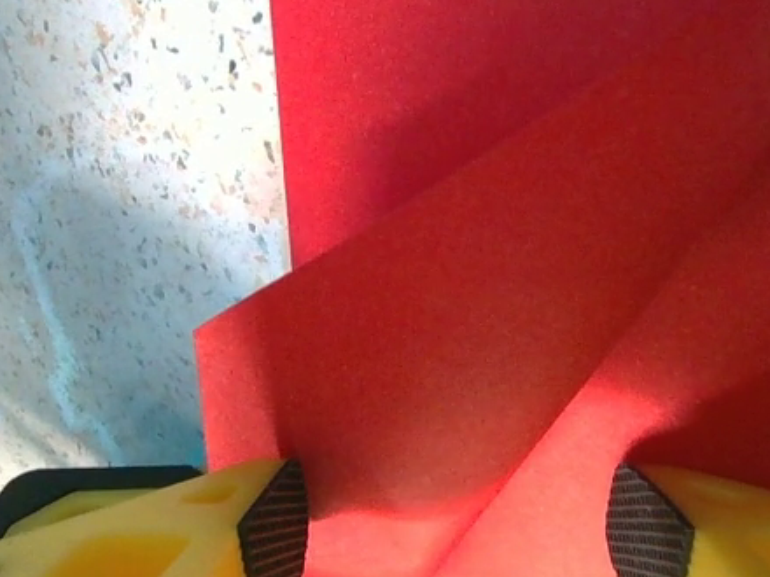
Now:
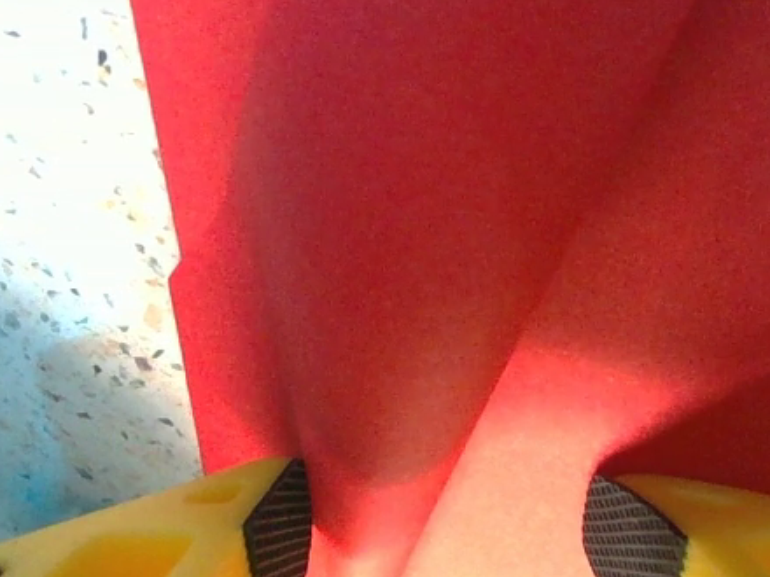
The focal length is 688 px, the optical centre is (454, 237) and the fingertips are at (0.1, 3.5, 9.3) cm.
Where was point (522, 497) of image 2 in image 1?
[554, 476]
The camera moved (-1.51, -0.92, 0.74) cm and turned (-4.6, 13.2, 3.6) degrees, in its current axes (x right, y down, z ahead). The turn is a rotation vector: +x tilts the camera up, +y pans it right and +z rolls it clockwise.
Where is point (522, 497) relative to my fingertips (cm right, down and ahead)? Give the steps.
In image 1: (554, 476)
Lens distortion: small
Without the rotation = (554, 476) rotated by (4.6, -13.2, -3.6) degrees = (407, 412)
Disparity in x = 407 - 522 = -115 px
Pixels from centre = 407 - 454 = -47 px
Depth = (focal length × move right - pixels from centre × move ahead) / disparity = (688 × (-1.51) - (-47) × 0.74) / (-115) = (-1038.88 - (-34.78)) / (-115) = -1004.1 / (-115) = 8.7 cm
Right of the camera = (x - centre x) × depth / focal length = (522 - 454) × 8.7 / 688 = 0.9 cm
Down from the camera = (y - centre y) × depth / focal length = (497 - 237) × 8.7 / 688 = 3.3 cm
From the fingertips = (right, down, depth) - fingertips = (0.9, 3.3, 8.7) - (0.1, 3.5, 9.3) = (0.8, -0.2, -0.6) cm
Between the fingers? yes
